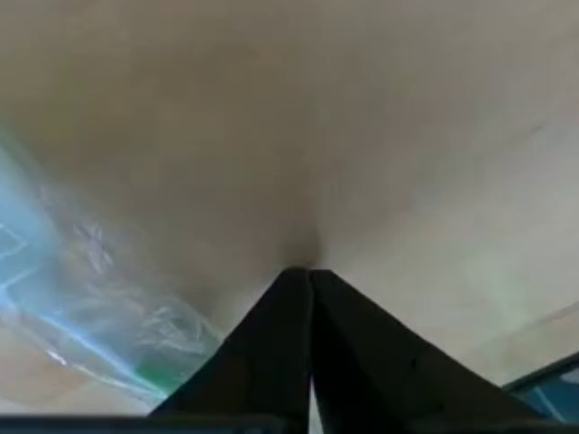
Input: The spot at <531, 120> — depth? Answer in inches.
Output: 3.5 in.
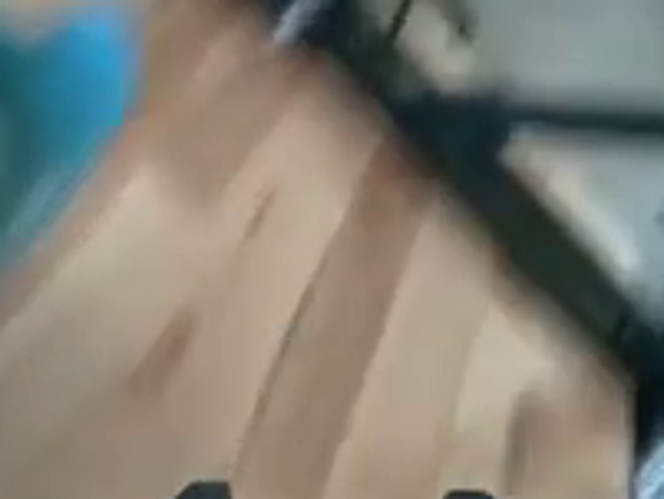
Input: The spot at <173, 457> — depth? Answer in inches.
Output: 14.2 in.
